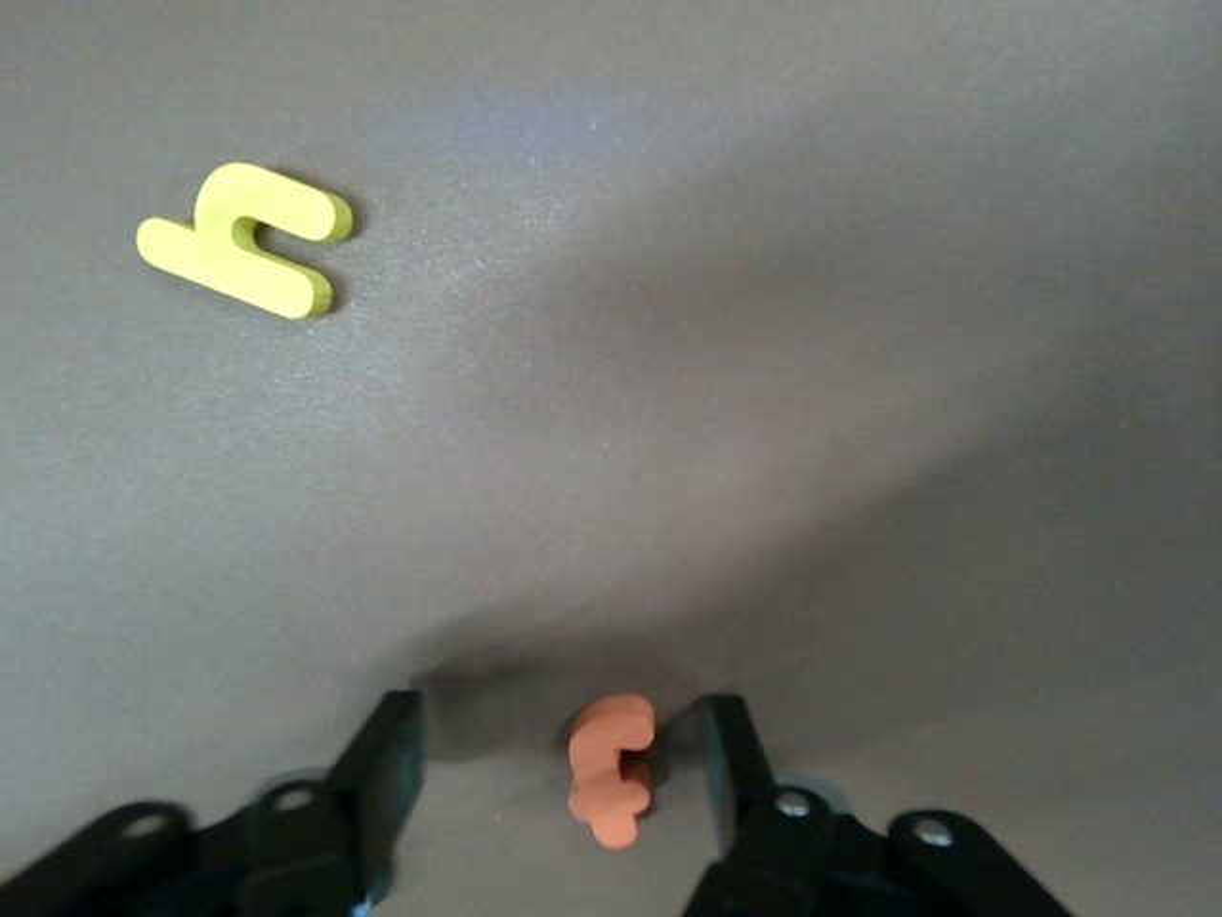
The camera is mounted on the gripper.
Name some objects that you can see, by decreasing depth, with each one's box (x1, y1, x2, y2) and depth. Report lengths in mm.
- orange letter: [569, 695, 655, 848], 151 mm
- yellow letter: [136, 162, 353, 319], 131 mm

